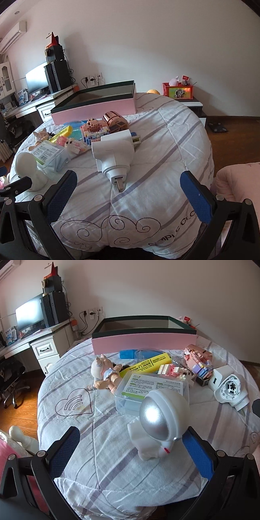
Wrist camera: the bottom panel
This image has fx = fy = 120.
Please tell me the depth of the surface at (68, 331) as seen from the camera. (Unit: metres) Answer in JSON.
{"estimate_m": 1.103}
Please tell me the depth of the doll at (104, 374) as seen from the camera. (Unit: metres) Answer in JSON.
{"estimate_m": 0.182}
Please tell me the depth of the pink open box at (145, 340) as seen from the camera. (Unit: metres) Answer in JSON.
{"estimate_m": 0.288}
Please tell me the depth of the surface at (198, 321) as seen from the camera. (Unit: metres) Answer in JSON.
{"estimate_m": 1.265}
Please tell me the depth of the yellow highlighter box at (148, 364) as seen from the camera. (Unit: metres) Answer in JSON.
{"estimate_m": 0.192}
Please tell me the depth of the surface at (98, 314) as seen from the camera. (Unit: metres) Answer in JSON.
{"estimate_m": 1.217}
